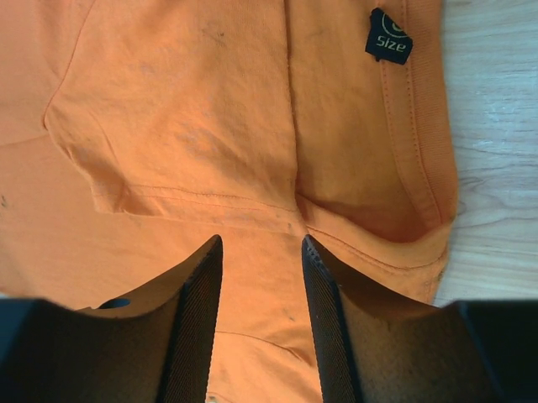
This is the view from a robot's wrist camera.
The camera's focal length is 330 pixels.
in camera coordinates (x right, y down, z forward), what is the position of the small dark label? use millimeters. (44, -56, 115)
